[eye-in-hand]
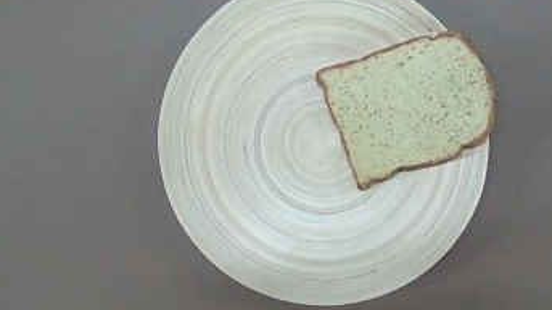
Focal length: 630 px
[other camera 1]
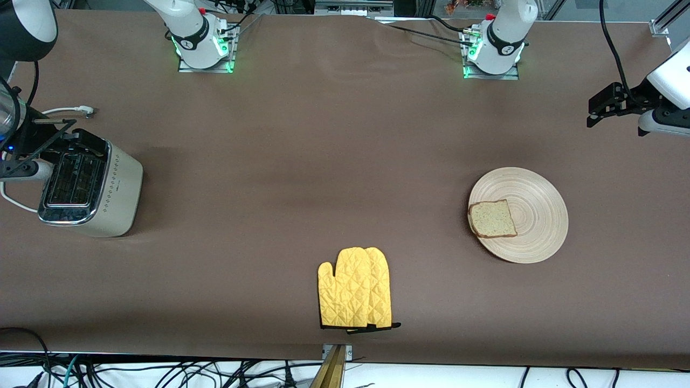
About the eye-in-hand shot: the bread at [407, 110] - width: 14.2 centimetres
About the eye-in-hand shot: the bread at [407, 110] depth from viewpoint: 55.1 centimetres
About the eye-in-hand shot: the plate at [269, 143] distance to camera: 59.3 centimetres
